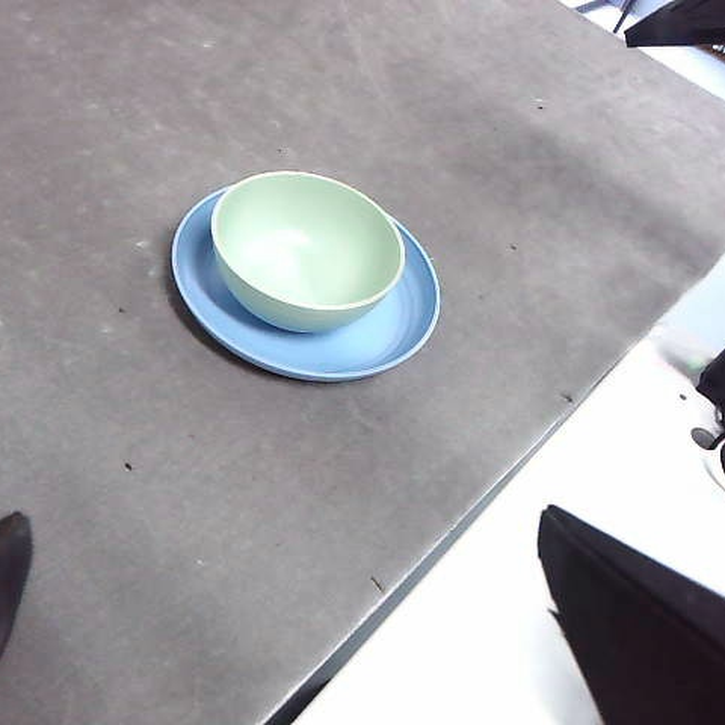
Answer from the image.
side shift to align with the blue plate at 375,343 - Right 6.2 centimeters
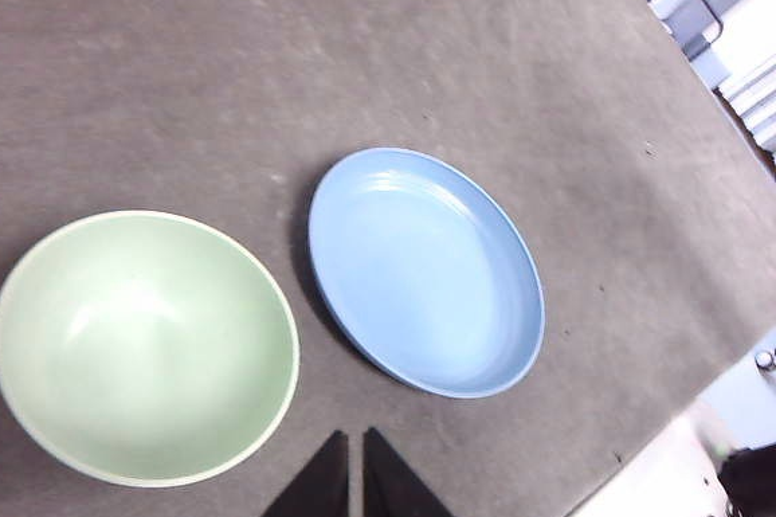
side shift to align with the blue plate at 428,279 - Right 5.3 centimeters
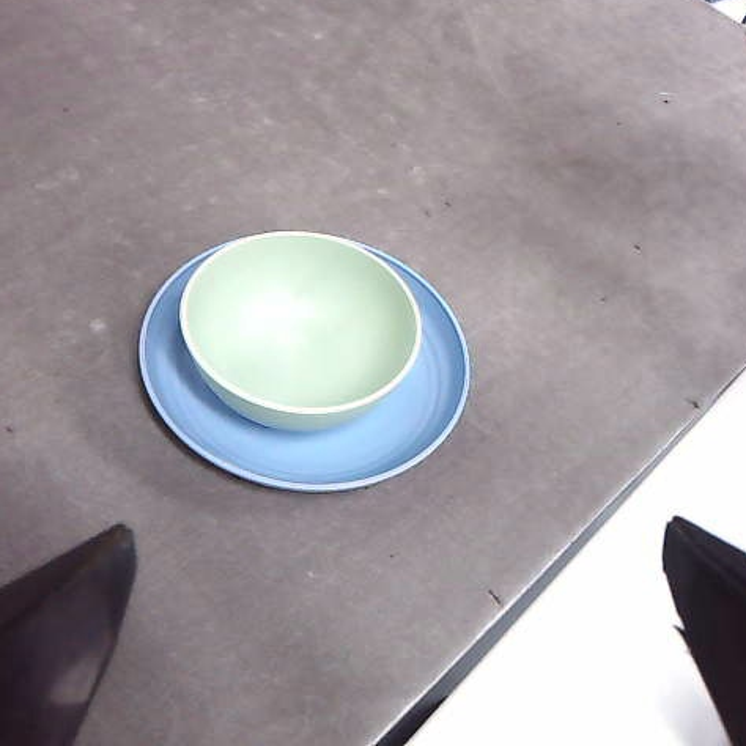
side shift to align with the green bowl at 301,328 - Left 6.7 centimeters
